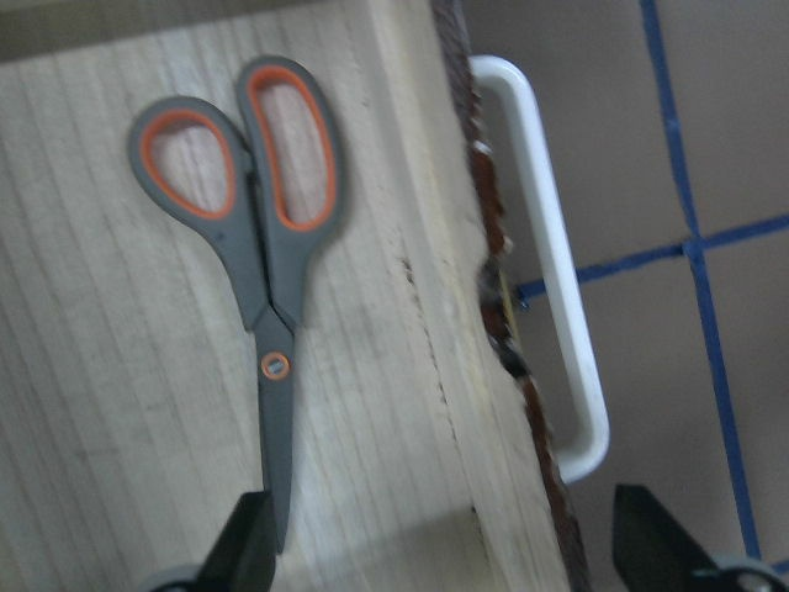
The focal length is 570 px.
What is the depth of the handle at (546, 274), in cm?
21.6
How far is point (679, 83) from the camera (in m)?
0.351
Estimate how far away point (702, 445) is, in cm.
38.1
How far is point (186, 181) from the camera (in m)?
0.222
